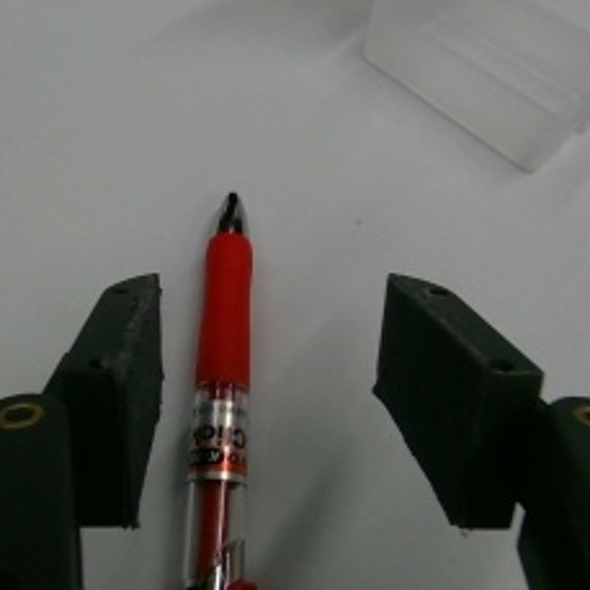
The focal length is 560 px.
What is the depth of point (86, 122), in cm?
17.4
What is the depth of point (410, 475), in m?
0.121
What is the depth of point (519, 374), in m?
0.068
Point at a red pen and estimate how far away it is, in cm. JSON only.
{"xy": [215, 475], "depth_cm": 11.0}
